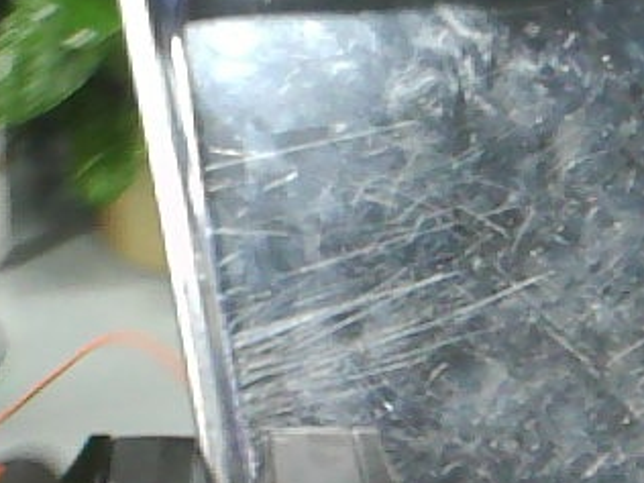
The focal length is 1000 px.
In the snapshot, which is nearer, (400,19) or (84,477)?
(84,477)

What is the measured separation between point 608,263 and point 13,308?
4.616ft

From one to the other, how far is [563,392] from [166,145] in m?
0.075

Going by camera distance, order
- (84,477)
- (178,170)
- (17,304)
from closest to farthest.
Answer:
(84,477)
(178,170)
(17,304)

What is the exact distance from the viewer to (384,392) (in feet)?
0.524

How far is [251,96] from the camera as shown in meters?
0.162

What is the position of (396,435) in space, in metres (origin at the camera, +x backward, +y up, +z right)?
(-0.161, -0.030, 0.011)

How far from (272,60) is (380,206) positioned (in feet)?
0.098

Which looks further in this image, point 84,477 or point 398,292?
point 398,292

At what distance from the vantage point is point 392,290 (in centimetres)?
16.2

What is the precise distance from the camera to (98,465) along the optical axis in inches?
4.15

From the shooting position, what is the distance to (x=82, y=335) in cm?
147.6

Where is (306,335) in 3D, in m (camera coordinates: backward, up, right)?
(-0.156, -0.014, -0.002)

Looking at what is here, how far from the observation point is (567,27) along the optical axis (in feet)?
0.595

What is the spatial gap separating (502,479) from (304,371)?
36 mm

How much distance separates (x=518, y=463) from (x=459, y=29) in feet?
0.238

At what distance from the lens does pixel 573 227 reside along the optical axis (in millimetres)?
173

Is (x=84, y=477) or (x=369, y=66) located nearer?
(x=84, y=477)

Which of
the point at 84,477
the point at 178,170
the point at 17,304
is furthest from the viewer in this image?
the point at 17,304

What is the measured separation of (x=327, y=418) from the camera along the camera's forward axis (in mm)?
159

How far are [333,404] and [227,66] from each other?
0.185 ft

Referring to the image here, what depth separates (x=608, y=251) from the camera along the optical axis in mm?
174

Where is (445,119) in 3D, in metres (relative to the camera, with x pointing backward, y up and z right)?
(-0.171, 0.020, 0.020)
